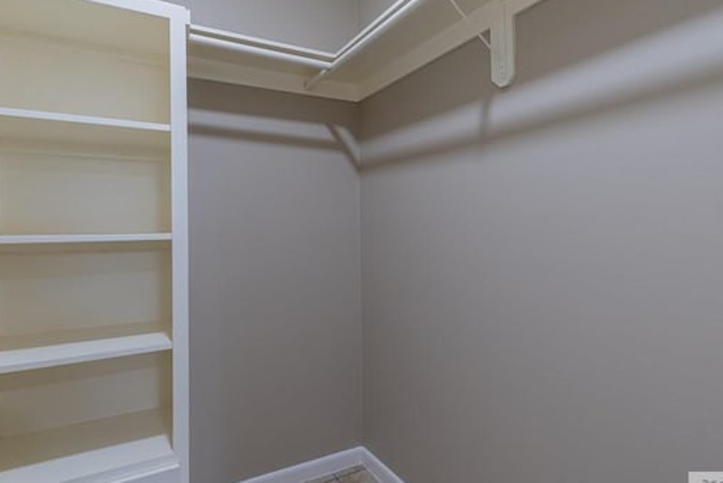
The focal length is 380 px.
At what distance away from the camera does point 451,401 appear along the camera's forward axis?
162 centimetres

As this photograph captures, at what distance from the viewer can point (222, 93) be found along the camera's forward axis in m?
1.70

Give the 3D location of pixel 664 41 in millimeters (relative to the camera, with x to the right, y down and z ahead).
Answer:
(718, -478, 929)

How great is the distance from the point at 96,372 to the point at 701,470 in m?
1.85

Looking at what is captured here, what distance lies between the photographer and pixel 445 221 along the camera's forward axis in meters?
1.58

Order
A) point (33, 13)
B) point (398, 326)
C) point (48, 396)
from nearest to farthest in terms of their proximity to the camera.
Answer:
point (33, 13) < point (48, 396) < point (398, 326)

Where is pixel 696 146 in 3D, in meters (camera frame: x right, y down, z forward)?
(0.76, -0.22, 0.90)

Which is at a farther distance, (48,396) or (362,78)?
(362,78)

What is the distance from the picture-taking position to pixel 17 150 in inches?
50.2

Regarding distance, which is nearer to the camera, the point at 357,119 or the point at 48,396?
the point at 48,396

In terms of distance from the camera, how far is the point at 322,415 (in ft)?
6.75

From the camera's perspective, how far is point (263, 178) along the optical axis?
5.99 feet

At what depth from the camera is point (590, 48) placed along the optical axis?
1.07 metres

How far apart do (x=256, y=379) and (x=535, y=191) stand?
1474mm

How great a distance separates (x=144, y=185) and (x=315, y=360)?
3.86 feet

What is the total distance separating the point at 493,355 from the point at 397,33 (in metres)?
1.28

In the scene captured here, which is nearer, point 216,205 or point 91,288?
point 91,288

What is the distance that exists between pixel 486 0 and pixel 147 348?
1.63 metres

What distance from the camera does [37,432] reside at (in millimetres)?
1354

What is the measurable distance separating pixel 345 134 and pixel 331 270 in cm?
73

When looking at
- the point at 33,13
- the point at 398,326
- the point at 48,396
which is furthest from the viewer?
the point at 398,326

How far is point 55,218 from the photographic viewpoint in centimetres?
134

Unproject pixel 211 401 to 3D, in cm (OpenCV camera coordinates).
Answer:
(-69, 72, 175)
